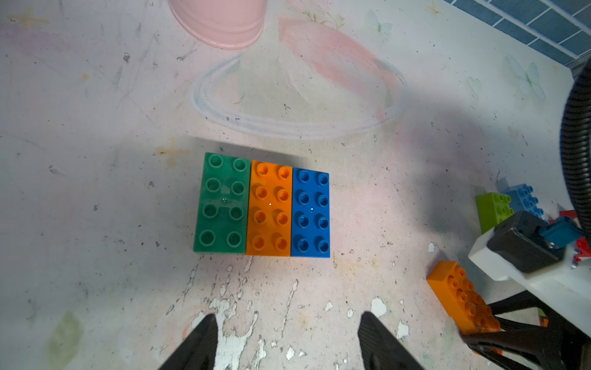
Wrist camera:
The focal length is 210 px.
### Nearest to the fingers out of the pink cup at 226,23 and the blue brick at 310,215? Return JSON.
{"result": "blue brick"}

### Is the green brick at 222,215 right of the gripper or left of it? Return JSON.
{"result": "left"}

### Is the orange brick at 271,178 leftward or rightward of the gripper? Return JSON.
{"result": "left"}

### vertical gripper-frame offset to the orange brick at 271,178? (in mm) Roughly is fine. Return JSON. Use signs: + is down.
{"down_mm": -30}

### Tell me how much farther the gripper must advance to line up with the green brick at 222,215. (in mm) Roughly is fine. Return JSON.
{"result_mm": 56}

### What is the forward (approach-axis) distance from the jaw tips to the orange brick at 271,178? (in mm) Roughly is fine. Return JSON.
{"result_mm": 82}

